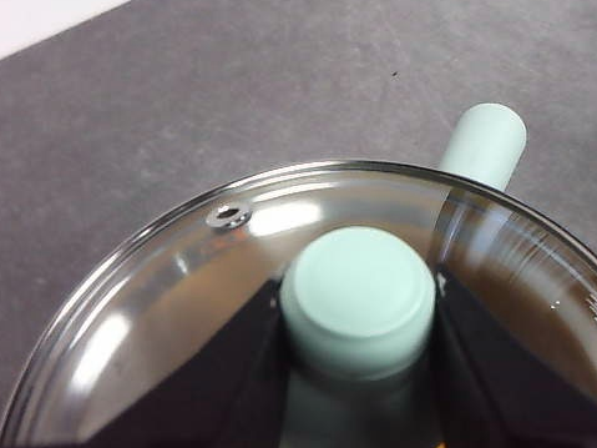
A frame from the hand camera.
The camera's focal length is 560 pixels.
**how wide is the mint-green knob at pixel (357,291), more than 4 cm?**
no

